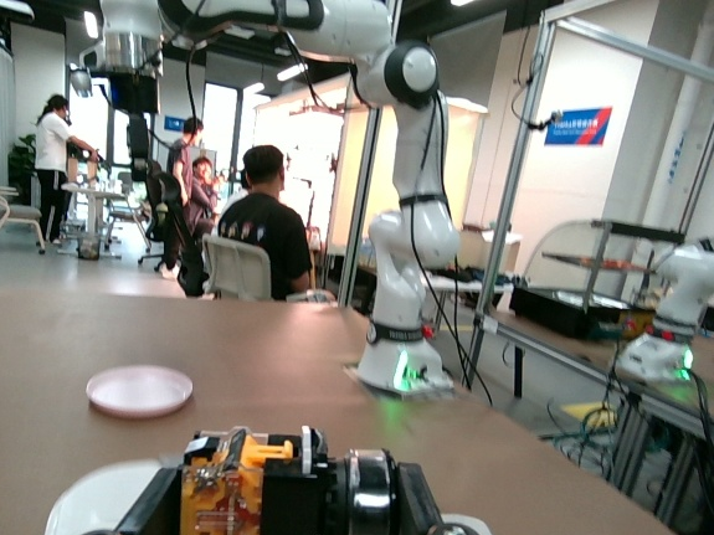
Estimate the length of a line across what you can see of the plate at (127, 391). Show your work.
True size: about 18.3 cm
Edge pixels: (86, 391), (191, 391)
Size in the image = 191 - 86 = 105 px
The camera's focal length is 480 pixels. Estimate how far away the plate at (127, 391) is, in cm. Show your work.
Distance from the camera = focal length * true size / size in the image = 480 * 18.3 / 105 = 83.7 cm
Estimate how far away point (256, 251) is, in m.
2.28
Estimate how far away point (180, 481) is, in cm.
15.2
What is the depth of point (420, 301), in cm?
109.0
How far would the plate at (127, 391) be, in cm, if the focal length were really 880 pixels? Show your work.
Distance from the camera = focal length * true size / size in the image = 880 * 18.3 / 105 = 153.4 cm
